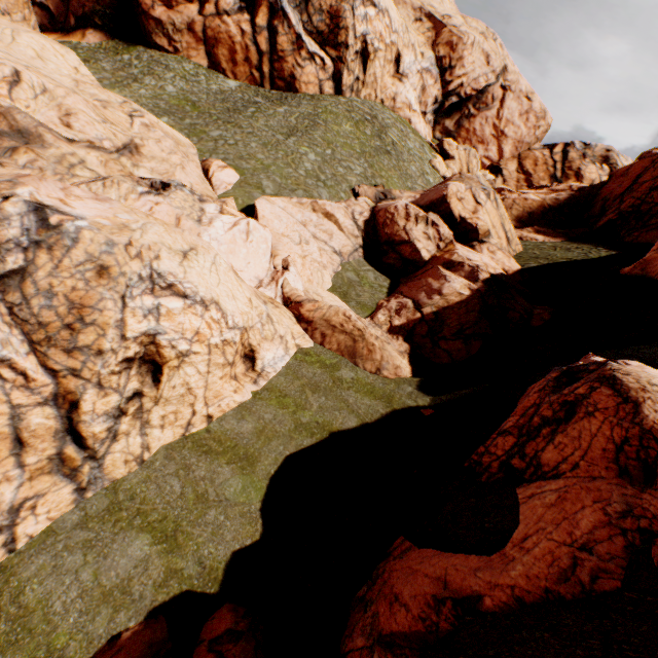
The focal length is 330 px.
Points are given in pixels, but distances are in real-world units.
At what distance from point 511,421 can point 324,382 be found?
791 cm

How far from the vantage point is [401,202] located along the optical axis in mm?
25078

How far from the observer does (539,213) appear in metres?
38.3

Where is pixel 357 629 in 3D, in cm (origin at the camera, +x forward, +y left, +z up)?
(810, -70, -741)

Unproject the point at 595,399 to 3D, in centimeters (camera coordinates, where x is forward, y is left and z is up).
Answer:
(812, -658, -174)

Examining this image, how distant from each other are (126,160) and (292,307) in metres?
12.3

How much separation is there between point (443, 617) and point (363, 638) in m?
2.13

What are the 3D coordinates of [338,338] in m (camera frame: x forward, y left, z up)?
(17.16, -0.51, -0.51)

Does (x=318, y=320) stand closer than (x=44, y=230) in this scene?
No

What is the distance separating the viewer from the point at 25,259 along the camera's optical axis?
29.9 ft

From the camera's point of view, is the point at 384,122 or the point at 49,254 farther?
the point at 384,122

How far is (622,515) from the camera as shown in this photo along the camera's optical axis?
6.25m

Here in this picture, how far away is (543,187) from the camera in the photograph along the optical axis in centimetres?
4569

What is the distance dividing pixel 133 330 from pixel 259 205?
47.2 feet

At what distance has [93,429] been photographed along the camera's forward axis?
31.2 ft

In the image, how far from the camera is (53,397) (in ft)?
29.2

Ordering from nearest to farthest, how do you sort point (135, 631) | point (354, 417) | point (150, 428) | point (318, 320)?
point (135, 631), point (150, 428), point (354, 417), point (318, 320)

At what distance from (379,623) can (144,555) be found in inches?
263

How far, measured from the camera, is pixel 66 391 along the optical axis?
354 inches

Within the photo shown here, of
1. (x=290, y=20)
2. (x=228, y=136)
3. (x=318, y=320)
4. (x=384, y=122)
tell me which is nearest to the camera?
(x=318, y=320)

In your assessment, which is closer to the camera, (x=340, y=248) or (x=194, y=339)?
(x=194, y=339)

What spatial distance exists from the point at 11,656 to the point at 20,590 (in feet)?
4.37

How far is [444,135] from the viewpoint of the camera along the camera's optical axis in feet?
197
